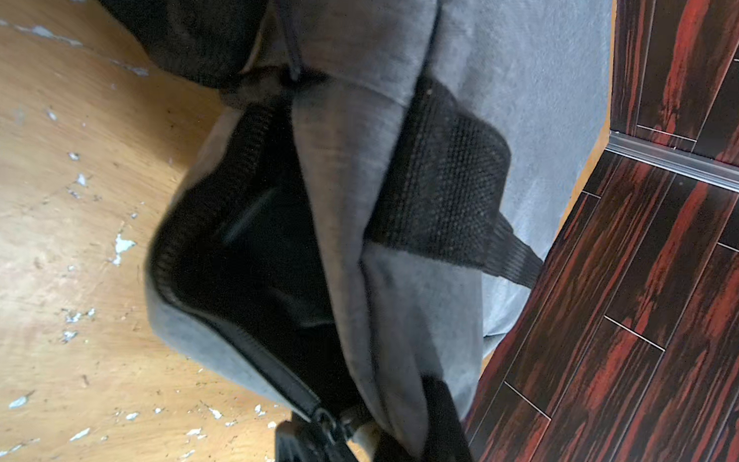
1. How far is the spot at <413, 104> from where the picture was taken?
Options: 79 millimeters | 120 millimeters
79 millimeters
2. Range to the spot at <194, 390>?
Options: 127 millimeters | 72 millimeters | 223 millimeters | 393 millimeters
223 millimeters
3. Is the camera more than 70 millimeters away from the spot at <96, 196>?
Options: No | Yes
Yes
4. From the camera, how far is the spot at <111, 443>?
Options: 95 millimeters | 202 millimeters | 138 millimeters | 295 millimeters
202 millimeters
